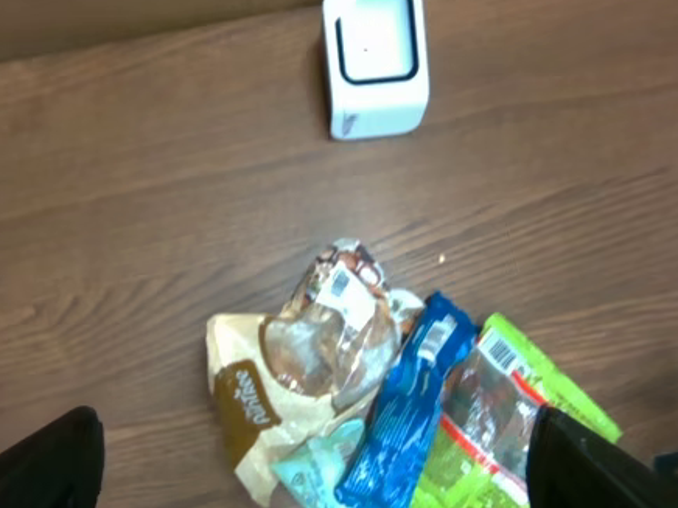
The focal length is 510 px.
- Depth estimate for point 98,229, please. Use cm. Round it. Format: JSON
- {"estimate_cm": 47}
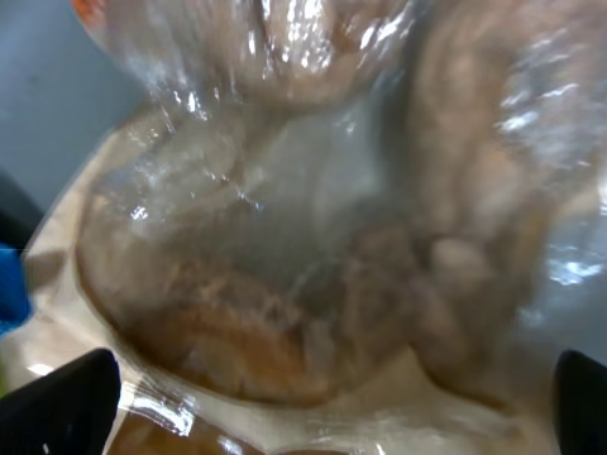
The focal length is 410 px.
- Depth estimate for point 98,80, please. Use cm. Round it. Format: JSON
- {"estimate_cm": 12}
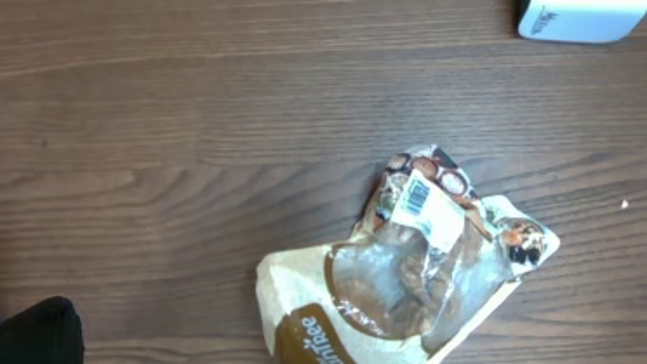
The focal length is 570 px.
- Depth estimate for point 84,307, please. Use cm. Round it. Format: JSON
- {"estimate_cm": 44}
